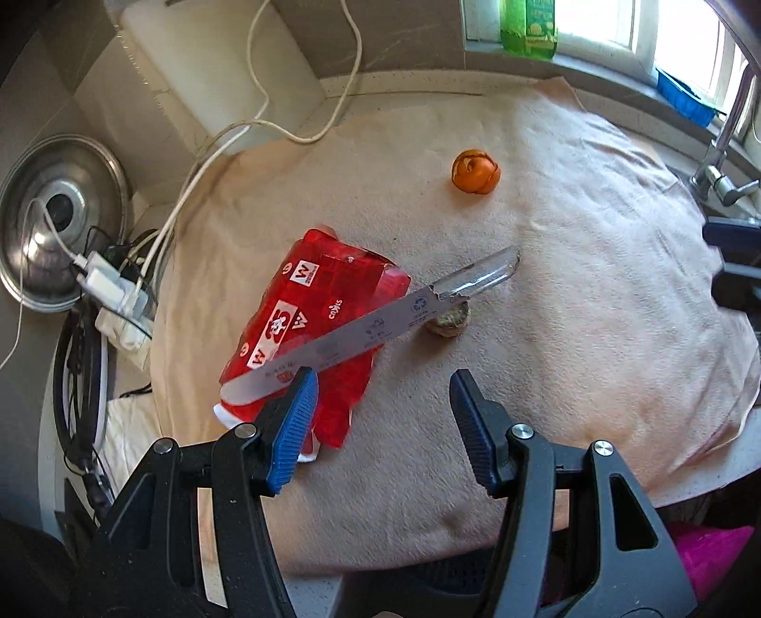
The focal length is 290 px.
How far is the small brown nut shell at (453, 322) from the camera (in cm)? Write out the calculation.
Real size ≈ 2.9 cm
Endpoints: (434, 333), (469, 314)
Apparent size = √((469 − 434)² + (333 − 314)²) = 40 px
Distance from the camera = focal length × real size ÷ apparent size = 290 × 2.9 ÷ 40 = 21.0 cm
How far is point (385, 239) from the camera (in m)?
0.261
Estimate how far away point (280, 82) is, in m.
0.362
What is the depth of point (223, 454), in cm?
6.5
